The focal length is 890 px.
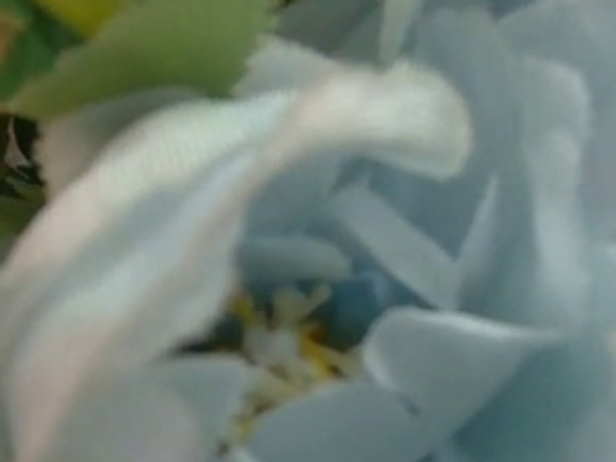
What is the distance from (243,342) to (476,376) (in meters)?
0.02

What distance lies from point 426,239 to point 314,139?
1.1 centimetres

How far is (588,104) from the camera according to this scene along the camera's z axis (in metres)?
0.06

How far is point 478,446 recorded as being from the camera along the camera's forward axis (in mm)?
66

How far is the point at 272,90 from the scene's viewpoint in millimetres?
62

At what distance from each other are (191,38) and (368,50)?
0.043ft

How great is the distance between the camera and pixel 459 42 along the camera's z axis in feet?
0.21

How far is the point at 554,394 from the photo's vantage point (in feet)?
0.21

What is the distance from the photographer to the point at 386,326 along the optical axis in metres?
0.06

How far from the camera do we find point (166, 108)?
62mm

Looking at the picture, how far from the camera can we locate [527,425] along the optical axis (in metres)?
0.06

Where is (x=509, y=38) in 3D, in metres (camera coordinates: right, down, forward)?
(0.014, -0.013, 0.065)

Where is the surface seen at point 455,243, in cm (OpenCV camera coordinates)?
(1.0, 0.1, 6.4)

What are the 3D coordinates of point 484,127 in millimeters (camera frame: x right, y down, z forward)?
(12, -7, 64)

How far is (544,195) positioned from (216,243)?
0.076 feet

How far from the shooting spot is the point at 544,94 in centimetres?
6.4

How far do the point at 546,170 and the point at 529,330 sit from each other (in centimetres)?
1.1
